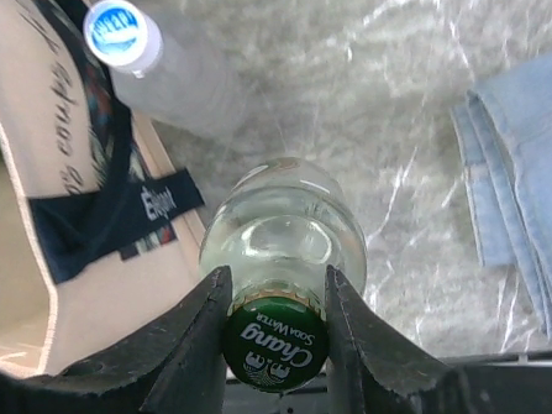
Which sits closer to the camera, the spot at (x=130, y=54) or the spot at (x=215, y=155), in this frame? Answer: spot at (x=130, y=54)
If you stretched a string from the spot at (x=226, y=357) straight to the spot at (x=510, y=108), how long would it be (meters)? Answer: 0.354
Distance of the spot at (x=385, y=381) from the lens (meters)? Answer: 0.032
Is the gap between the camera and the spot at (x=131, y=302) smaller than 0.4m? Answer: yes
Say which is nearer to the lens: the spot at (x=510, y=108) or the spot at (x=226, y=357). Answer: spot at (x=226, y=357)
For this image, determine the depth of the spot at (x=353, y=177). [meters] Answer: 0.431
